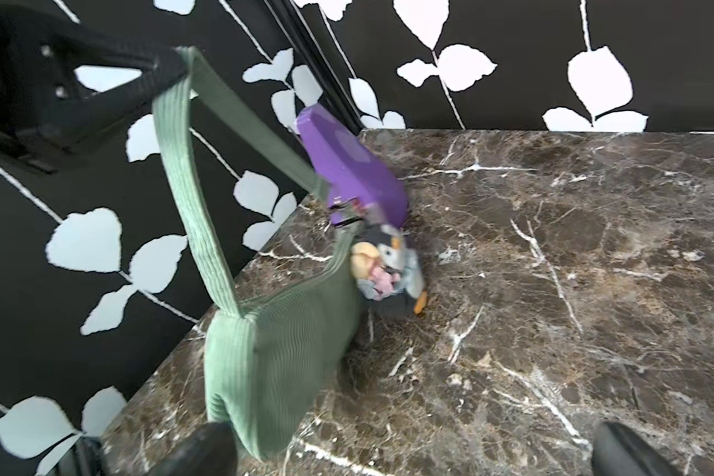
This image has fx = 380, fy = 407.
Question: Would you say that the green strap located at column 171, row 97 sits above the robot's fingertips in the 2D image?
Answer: Yes.

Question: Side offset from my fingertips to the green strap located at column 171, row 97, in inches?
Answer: 5.5 in to the left.

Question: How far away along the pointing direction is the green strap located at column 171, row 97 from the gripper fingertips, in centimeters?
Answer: ~16.1 cm.

